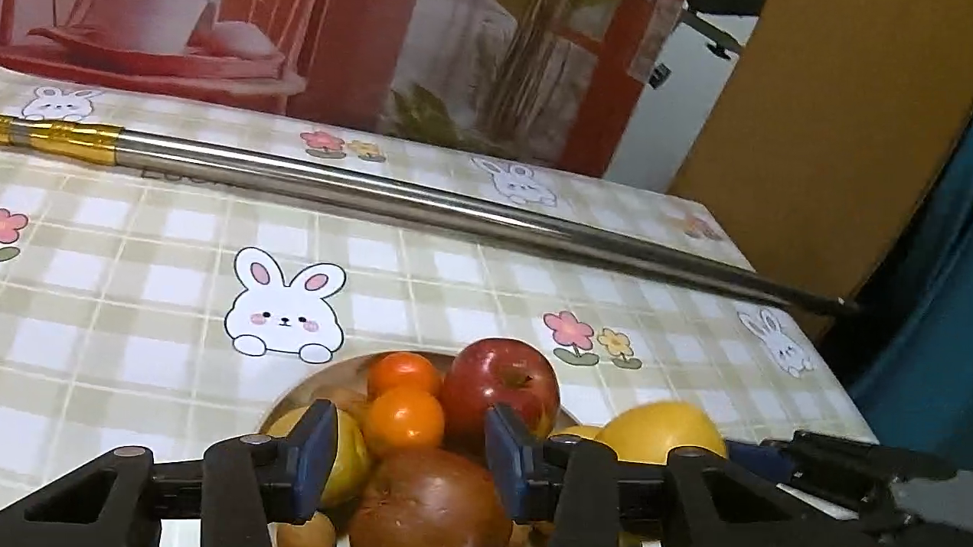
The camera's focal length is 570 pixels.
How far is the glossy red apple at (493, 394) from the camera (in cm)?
27.5
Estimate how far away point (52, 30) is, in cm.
56.7
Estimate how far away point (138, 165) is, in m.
0.390
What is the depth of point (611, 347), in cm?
40.0
